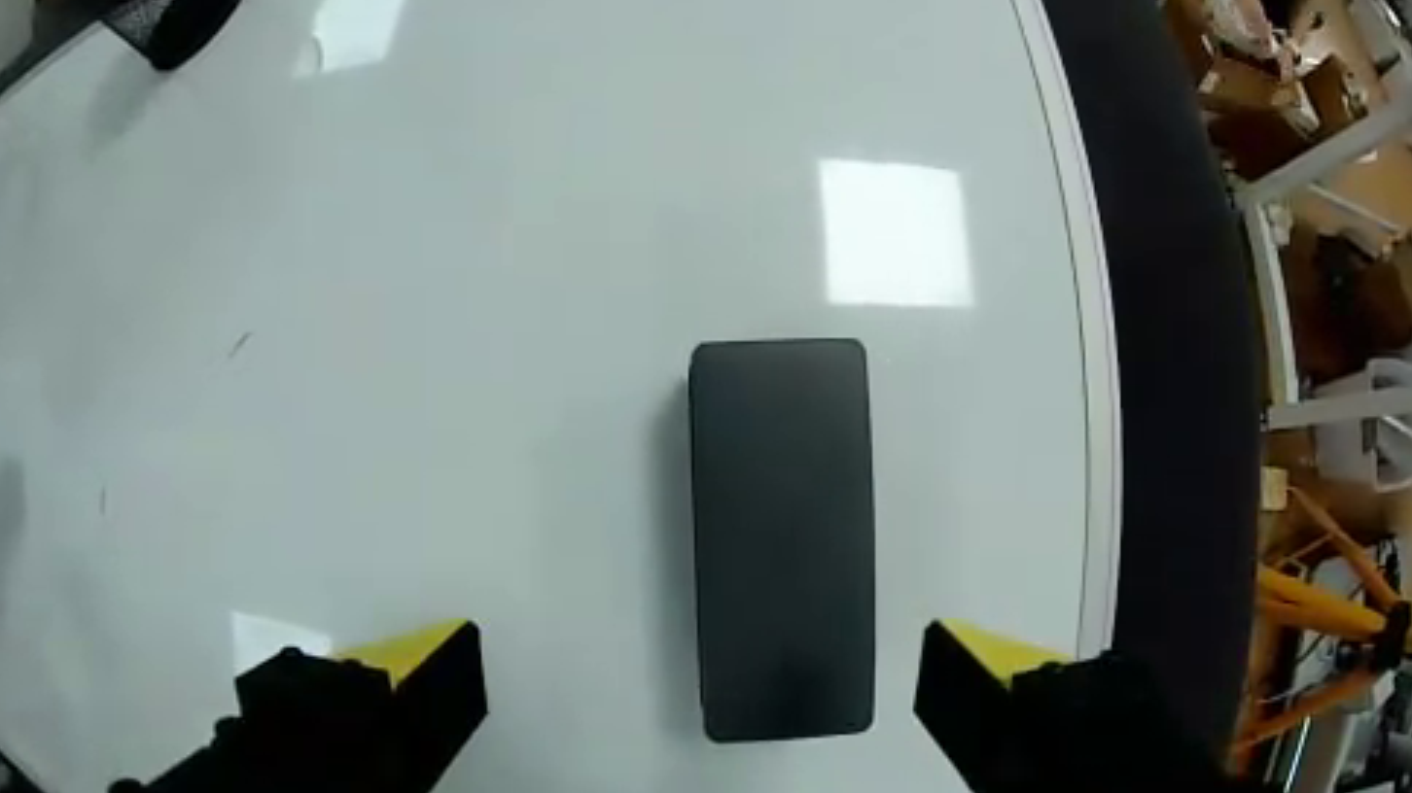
(1) Please work out how wide the eraser is.
Solution: roughly 0.046 meters
